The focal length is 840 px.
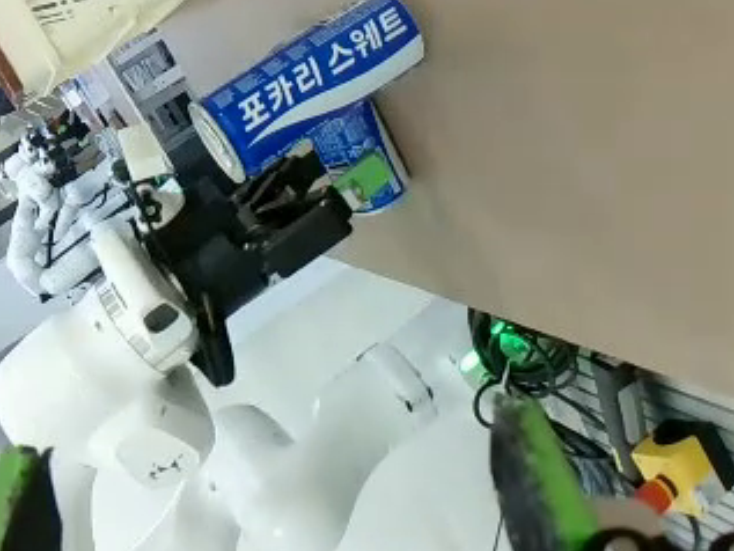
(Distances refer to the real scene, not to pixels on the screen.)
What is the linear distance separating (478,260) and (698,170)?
0.276 metres

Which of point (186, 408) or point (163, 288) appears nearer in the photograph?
point (163, 288)

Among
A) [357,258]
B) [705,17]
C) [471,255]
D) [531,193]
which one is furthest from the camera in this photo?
[357,258]

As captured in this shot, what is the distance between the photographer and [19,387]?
0.583m

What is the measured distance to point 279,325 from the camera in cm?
200.0

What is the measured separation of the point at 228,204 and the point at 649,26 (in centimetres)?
34.5

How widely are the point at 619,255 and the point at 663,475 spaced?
1.346 ft

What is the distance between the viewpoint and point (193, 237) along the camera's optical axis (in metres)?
0.572

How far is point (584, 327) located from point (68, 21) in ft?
1.482

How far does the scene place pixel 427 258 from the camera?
0.693 m

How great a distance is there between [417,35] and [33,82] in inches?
12.81

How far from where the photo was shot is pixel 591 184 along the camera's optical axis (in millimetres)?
420

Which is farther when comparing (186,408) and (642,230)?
(186,408)

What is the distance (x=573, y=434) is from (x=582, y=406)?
7.5cm

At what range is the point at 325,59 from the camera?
44.7cm

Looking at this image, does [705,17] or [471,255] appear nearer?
[705,17]

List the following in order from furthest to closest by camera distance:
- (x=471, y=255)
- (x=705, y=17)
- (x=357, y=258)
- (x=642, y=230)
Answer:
1. (x=357, y=258)
2. (x=471, y=255)
3. (x=642, y=230)
4. (x=705, y=17)

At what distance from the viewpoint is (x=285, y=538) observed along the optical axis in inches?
34.06

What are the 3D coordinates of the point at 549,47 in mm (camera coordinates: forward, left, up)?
(376, -88, 106)

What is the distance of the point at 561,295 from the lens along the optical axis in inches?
20.68

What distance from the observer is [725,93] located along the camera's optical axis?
29.7 cm

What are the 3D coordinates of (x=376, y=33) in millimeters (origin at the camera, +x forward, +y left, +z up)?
(453, -7, 135)

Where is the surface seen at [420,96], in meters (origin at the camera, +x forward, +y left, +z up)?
(0.524, -0.035, 0.114)
